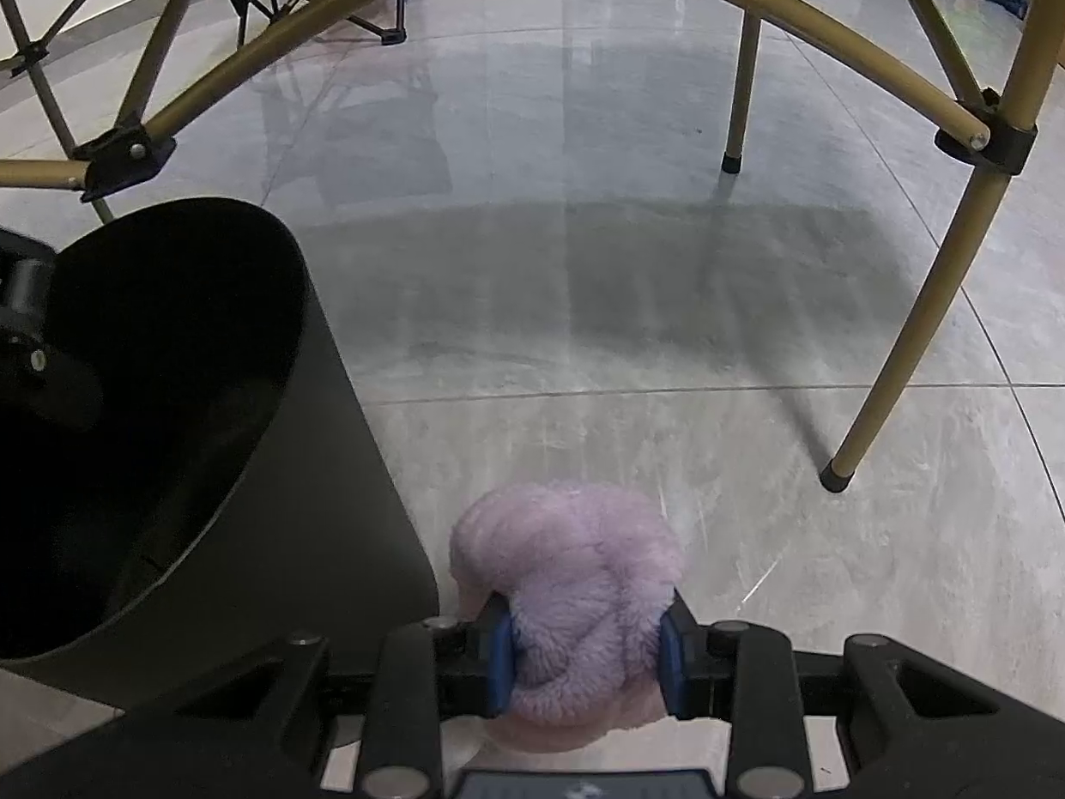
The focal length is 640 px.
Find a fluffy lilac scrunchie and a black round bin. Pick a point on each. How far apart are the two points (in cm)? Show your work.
Fluffy lilac scrunchie: at (586, 565), depth ≈ 12.2 cm
Black round bin: at (229, 511), depth ≈ 15.7 cm
Offset across the image ≈ 10.0 cm
Depth offset = 15.7 - 12.2 = 3.5 cm
Total distance = √(offset across the image² + depth offset²) = √(10.0² + 3.5²) = 10.6 cm
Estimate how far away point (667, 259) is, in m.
0.610
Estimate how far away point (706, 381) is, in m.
0.531
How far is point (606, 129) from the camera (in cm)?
74.3
